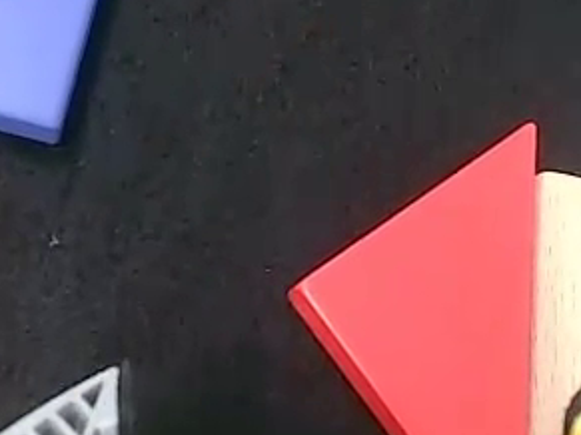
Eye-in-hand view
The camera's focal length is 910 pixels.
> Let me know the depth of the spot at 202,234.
The spot at 202,234 is at a depth of 185 mm.
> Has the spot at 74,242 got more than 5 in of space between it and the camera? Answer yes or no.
Yes.
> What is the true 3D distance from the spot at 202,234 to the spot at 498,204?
A string stretched from the spot at 202,234 to the spot at 498,204 would measure 60 mm.
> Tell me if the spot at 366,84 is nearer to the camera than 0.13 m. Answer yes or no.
No.
